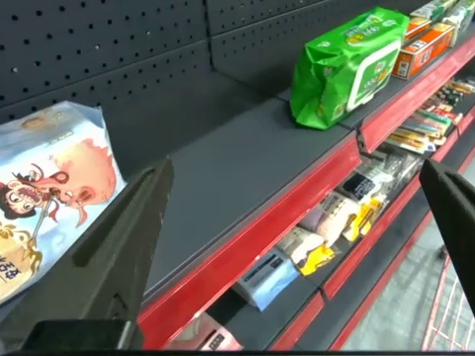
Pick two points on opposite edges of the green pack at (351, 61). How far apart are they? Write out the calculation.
Actual span ≈ 21.0 cm
Edge pixels: (289, 105), (408, 23)
Span in pixels = √((408 − 289)² + (105 − 23)²) = 145 px
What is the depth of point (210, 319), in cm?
63.4
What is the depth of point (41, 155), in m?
0.239
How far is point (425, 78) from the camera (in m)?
0.569
